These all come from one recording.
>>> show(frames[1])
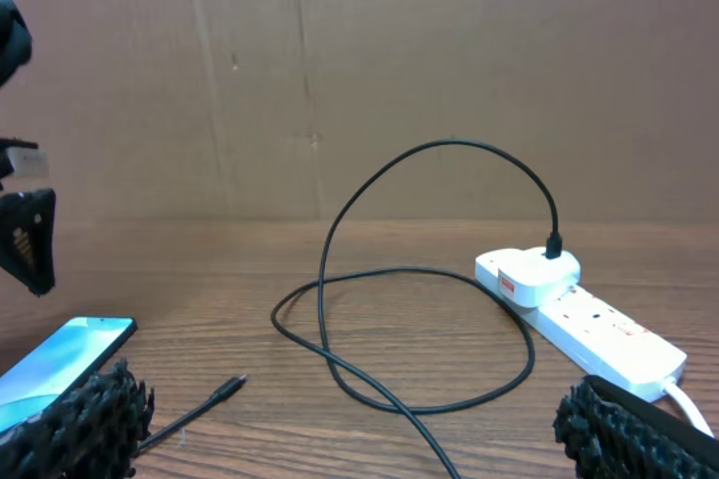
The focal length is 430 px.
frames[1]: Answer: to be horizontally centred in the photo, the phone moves right.
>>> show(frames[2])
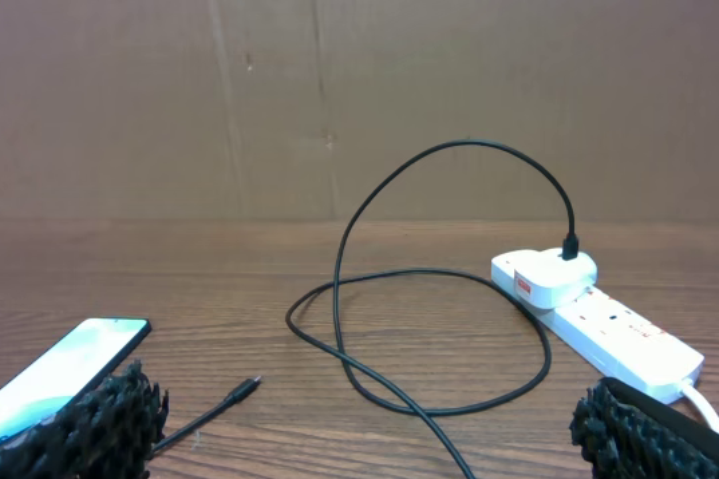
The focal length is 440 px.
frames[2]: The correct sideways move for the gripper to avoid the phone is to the right.
